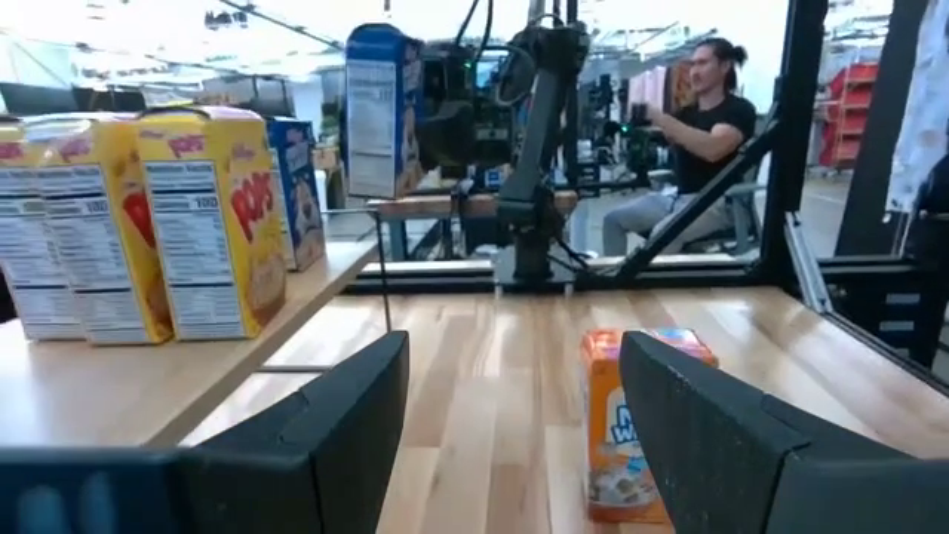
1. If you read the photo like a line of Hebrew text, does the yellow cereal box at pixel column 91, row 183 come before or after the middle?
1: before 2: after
2: after
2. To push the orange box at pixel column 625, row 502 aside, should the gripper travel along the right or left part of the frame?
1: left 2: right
2: right
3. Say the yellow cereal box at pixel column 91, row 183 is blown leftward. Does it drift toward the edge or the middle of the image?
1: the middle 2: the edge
2: the edge
